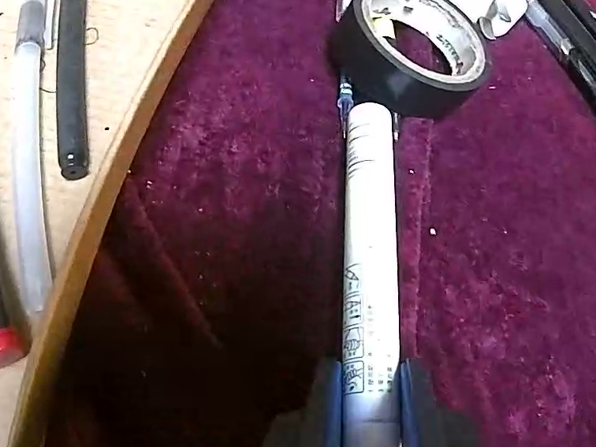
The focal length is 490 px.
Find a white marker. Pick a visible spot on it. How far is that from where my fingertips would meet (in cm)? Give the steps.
Where the fingertips would meet: pixel (370, 371), depth: about 13.1 cm
White marker: pixel (370, 283), depth: about 12.9 cm
Forward = object depth - fingertip depth = 12.9 - 13.1 = -0.2 cm
Right of the fingertips: about 0.0 cm
Down from the fingertips: about -2.5 cm
Distance = sqrt(forward^2 + right^2 + down^2) = sqrt((-0.2)^2 + 0.0^2 + (-2.5)^2) = 2.5 cm
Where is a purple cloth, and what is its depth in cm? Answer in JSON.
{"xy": [571, 267], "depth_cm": 17.2}
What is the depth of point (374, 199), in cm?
14.1
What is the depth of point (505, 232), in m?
0.169
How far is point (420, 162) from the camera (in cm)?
16.9
